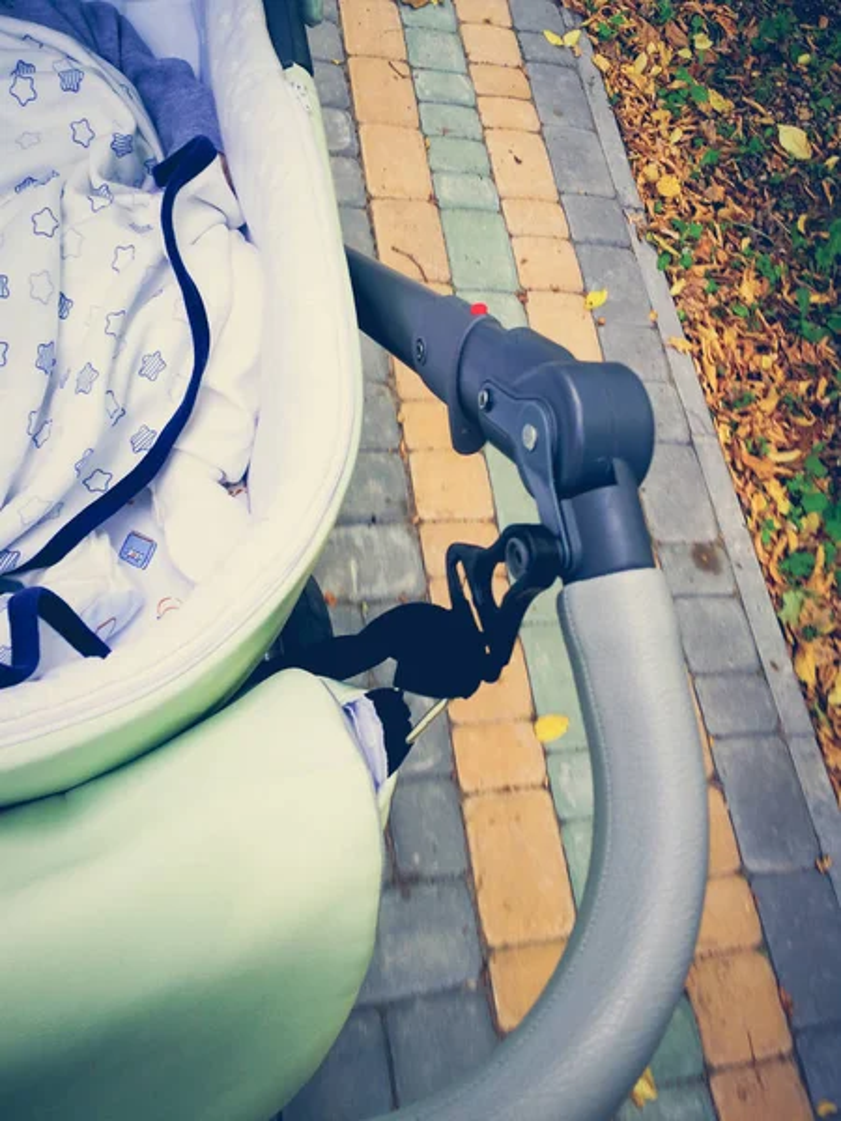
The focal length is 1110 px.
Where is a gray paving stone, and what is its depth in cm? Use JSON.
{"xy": [767, 804], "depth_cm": 135.2}
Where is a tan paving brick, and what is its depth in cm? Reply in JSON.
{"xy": [518, 867], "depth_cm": 125.3}
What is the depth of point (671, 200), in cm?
178.7
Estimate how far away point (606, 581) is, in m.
0.700
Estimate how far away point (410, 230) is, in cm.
160.2
